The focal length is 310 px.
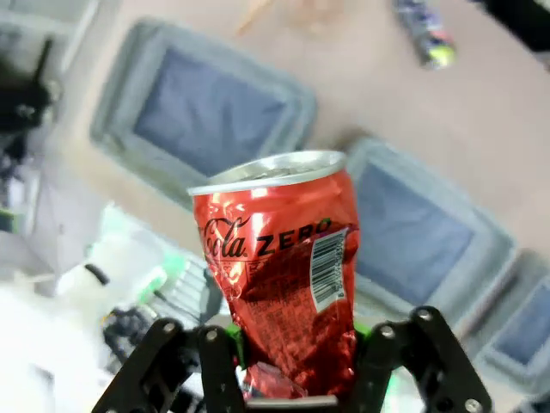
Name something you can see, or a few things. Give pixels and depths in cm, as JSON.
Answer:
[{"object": "baskets", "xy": [202, 120], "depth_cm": 45.4}, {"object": "red can", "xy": [279, 259], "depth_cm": 10.0}]

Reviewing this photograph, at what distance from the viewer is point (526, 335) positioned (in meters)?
0.456

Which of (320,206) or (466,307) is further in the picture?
(466,307)

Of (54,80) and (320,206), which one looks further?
(54,80)

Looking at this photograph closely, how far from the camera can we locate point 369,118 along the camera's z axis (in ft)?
1.379

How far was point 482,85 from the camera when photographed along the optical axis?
0.373m

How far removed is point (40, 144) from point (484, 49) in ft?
7.024

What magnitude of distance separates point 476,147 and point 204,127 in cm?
41.7

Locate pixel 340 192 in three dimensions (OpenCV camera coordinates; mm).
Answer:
(22, -7, 102)

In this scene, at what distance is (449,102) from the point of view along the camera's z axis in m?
0.392

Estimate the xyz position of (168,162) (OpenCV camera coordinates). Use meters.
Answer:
(-0.170, -0.082, 0.479)

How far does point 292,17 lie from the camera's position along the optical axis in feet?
1.301

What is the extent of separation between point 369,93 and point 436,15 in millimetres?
171

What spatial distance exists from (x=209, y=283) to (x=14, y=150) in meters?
1.988

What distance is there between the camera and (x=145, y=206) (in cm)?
51.4

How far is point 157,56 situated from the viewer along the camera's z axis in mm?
429

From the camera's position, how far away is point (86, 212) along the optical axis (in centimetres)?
158.2

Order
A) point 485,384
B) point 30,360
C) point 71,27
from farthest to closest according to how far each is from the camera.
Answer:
point 71,27, point 485,384, point 30,360
